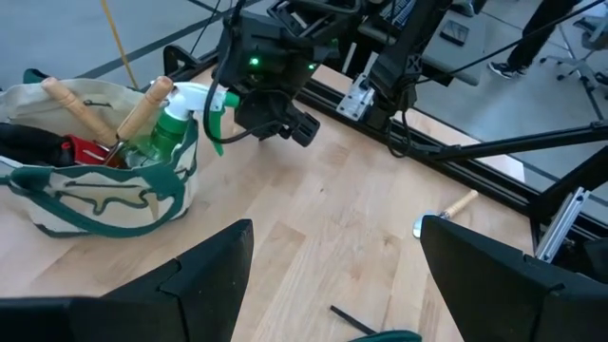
If the robot picked up the green spray bottle, it would carry it to the wooden handle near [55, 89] by moving it to the left in the frame.
The way the green spray bottle must go, vertically in the frame, to land at the wooden handle is up.
